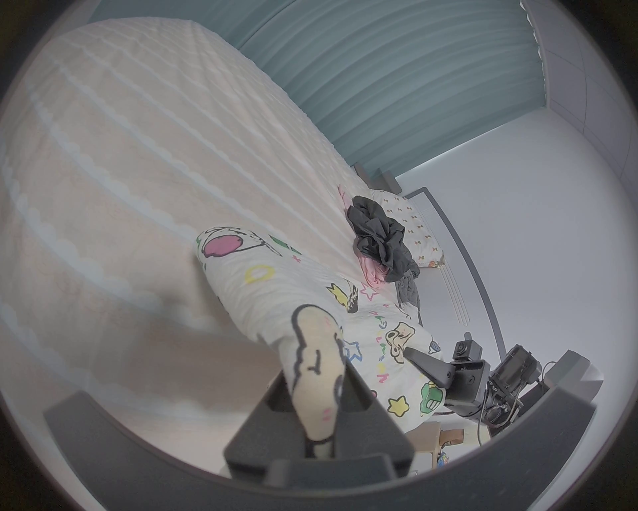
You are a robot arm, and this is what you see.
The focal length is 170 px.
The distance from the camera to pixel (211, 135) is 220 mm.
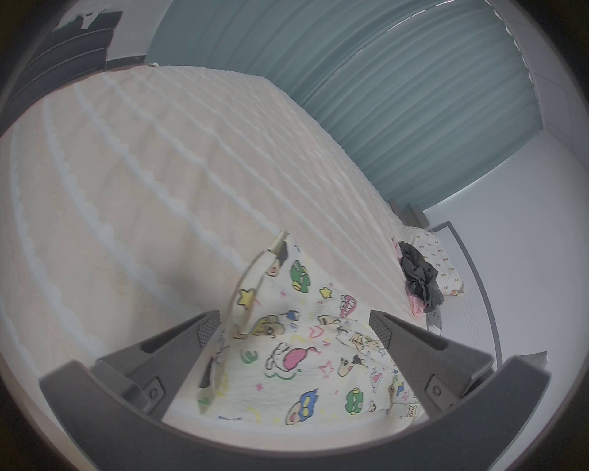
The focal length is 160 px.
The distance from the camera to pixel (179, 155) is 179 mm.
